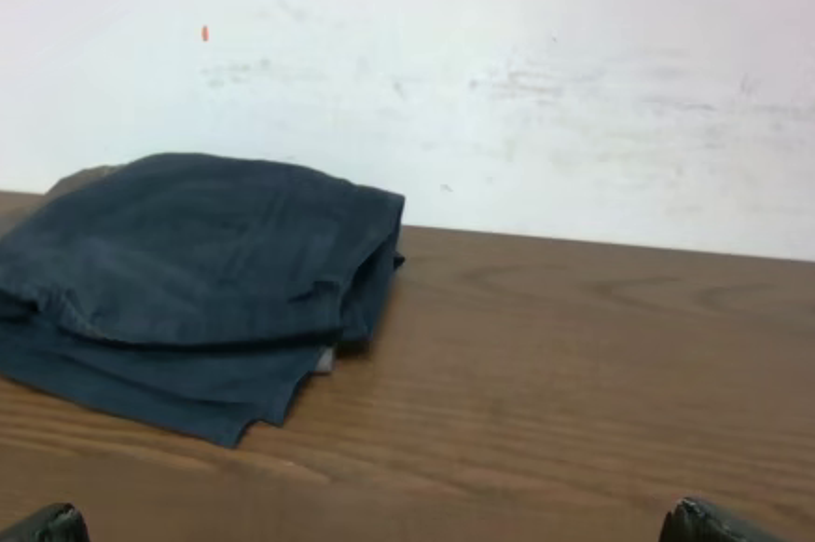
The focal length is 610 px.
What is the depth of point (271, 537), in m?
0.283
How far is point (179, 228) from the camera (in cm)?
42.7
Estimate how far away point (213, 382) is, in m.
0.351
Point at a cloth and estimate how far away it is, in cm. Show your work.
Position in the image: (168, 293)
Opposite edges: (6, 233), (370, 336)
Size in the image = √((370 − 6)² + (336 − 233)²) = 378 px
Physical size ≈ 24.5 cm
Distance = focal length × physical size ÷ size in the image = 610 × 24.5 ÷ 378 = 39.5 cm
